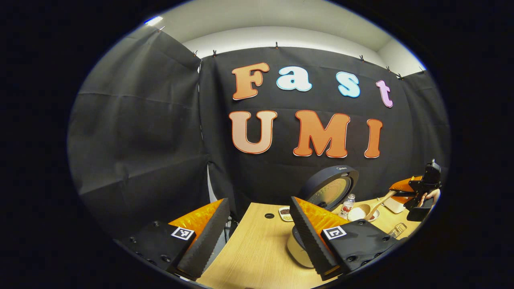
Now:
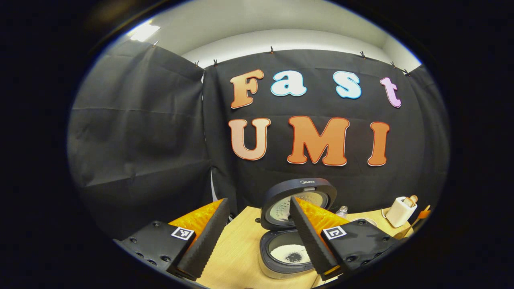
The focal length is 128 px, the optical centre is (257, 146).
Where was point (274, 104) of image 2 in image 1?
[279, 98]
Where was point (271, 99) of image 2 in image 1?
[277, 93]
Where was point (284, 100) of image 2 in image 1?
[289, 94]
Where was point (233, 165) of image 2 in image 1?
[231, 160]
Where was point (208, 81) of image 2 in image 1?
[205, 71]
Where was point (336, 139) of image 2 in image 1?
[339, 133]
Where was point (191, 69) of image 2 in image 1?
[189, 58]
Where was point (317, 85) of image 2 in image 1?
[321, 83]
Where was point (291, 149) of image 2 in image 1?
[297, 142]
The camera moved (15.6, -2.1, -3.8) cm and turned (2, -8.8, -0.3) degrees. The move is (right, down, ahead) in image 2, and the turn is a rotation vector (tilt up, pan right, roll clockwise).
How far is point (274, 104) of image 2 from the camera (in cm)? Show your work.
In image 1: (279, 98)
Lens distortion: too large to triangulate
Depth ≈ 79.3 cm
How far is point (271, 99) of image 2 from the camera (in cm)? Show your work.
In image 1: (277, 93)
Lens distortion: too large to triangulate
Depth ≈ 79.7 cm
